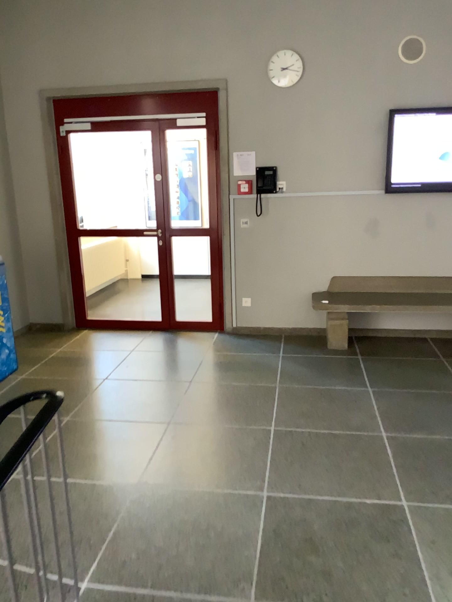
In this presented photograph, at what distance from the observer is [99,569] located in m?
2.08

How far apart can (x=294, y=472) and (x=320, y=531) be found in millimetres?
471

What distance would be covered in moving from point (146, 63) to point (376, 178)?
2456 millimetres

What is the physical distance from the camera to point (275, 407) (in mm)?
3488

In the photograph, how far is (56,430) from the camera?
2938 mm

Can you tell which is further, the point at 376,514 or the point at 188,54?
the point at 188,54

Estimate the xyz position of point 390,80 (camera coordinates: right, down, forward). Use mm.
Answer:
(1477, -1912, 4414)

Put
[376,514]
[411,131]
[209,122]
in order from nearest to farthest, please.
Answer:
[376,514]
[411,131]
[209,122]

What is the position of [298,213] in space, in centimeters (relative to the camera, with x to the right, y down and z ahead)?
(72, -78, 483)

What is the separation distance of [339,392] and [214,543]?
1770 millimetres

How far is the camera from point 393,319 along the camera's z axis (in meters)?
4.60

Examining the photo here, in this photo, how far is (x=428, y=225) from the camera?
15.2 feet

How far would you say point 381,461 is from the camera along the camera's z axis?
2814 mm

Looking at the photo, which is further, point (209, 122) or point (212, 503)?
point (209, 122)

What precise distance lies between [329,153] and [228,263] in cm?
143

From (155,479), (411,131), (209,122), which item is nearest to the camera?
(155,479)

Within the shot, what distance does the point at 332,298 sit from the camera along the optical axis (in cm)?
477

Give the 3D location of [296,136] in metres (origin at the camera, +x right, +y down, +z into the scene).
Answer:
(0.67, -1.49, 4.66)

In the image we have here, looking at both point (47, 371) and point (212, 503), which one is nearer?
point (212, 503)

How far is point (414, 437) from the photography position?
120 inches

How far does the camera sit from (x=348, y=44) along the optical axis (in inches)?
174

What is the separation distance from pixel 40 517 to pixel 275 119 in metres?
3.80

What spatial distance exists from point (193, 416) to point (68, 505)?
110 centimetres
